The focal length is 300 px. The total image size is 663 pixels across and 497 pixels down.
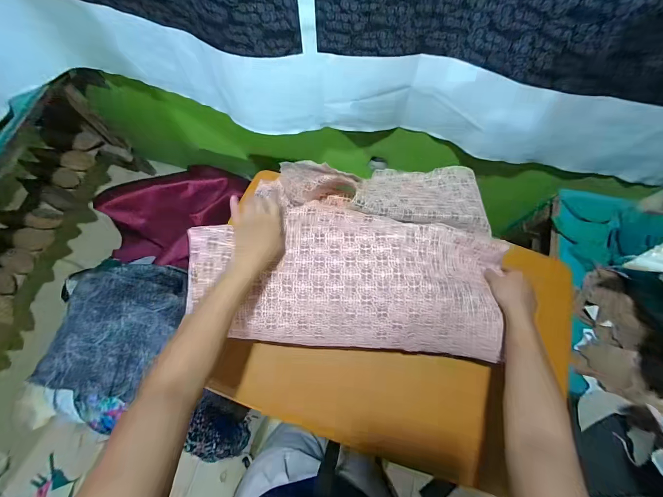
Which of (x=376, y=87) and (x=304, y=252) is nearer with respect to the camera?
(x=304, y=252)

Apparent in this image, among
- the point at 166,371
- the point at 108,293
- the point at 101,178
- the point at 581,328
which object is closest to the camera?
the point at 166,371

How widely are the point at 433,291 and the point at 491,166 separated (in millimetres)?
734

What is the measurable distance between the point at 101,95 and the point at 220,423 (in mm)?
1249

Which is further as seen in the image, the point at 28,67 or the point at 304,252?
the point at 28,67

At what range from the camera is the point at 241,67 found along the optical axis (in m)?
0.689

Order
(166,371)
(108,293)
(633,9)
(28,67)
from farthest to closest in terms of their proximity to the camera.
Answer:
(28,67), (108,293), (633,9), (166,371)

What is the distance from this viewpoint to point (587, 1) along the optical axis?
0.465 meters

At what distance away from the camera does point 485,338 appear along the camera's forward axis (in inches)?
20.01

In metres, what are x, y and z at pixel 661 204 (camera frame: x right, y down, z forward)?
(0.808, -0.108, 0.740)

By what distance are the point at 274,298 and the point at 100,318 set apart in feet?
1.711

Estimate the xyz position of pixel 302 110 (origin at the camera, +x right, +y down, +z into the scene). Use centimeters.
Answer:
(-7.5, -35.0, 76.6)

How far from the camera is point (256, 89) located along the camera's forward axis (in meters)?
0.726

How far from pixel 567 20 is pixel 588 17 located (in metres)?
0.028

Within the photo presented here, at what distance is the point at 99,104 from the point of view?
1170 millimetres

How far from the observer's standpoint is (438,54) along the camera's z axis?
61.2 centimetres

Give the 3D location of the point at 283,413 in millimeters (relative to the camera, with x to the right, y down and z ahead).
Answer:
(-126, 435, 796)

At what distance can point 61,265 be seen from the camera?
138.5 centimetres

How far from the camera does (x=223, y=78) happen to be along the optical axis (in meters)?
0.742

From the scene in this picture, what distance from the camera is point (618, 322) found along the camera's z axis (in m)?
0.699

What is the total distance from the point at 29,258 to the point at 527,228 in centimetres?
186.5

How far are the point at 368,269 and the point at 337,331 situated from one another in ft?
0.377
